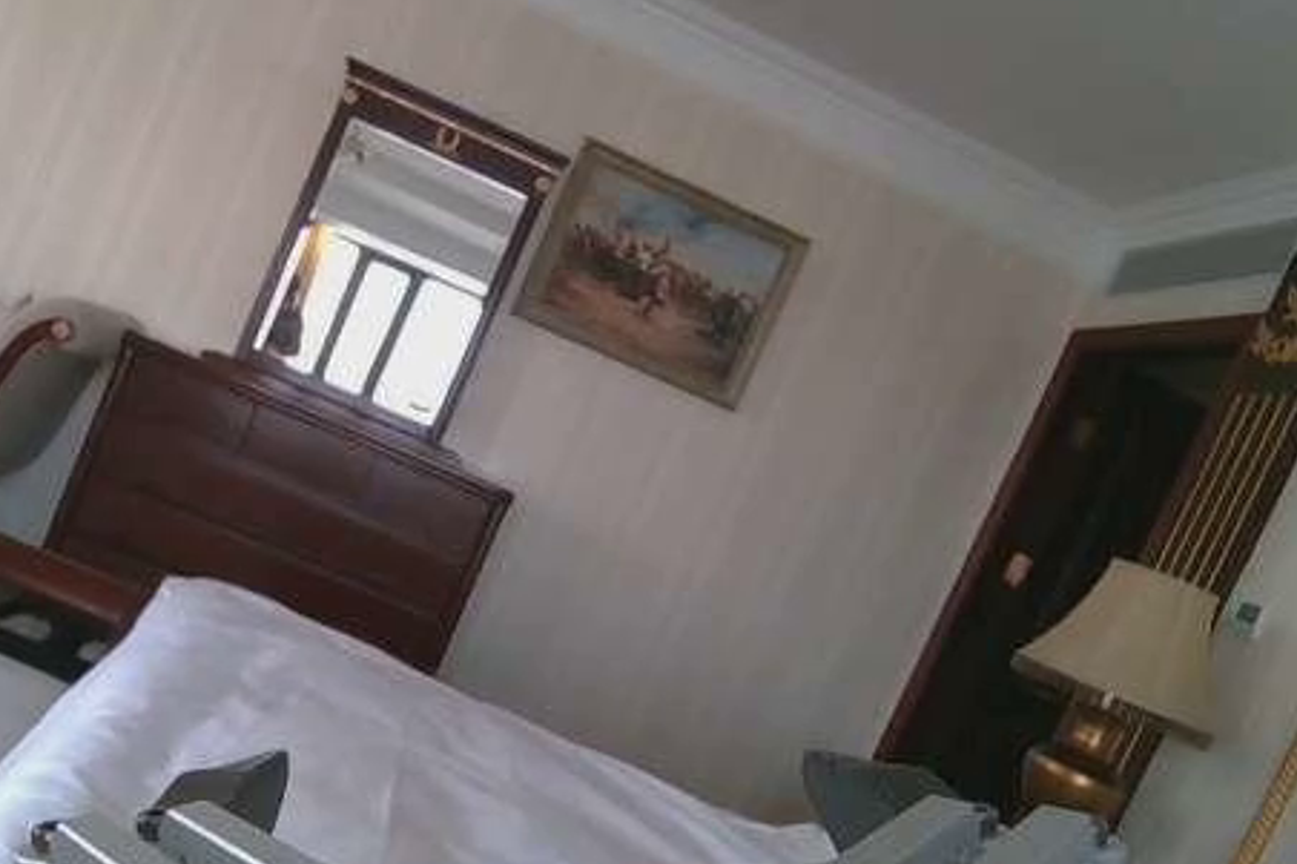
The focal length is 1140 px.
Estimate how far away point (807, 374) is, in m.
3.75
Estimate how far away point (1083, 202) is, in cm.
376.6
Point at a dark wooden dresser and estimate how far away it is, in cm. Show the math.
Pixel: (216, 472)
Endpoints: (91, 434), (473, 584)
Span in pixels = sqrt((473 - 91)^2 + (584 - 434)^2) = 410 px
Real span ≈ 114.3 cm
Distance from the camera = focal length * real span / span in pixels = 1140 * 114.3 / 410 = 317.8 cm
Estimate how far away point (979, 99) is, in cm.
337.7
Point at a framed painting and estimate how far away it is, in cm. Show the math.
Pixel: (649, 271)
Endpoints: (548, 224), (770, 325)
Span in pixels = sqrt((770 - 548)^2 + (325 - 224)^2) = 244 px
Real span ≈ 79.9 cm
Distance from the camera = focal length * real span / span in pixels = 1140 * 79.9 / 244 = 373.3 cm
